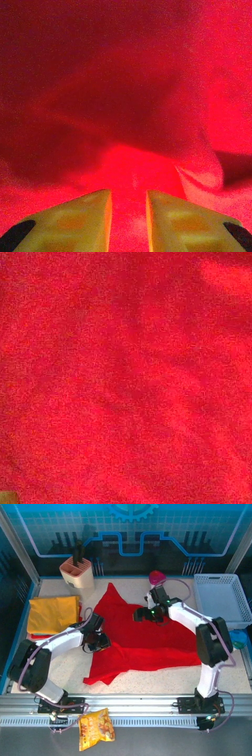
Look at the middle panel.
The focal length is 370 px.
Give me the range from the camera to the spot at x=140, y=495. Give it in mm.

188 mm, roughly.

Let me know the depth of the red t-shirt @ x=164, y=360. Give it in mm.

173 mm from the camera.

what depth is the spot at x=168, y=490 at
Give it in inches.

Around 7.1 in.

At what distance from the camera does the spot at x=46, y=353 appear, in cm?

The camera is 21.5 cm from the spot at x=46, y=353.

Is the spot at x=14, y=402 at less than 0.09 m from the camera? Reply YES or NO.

NO

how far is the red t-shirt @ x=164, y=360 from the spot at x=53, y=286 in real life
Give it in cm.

Close to 8.0 cm.

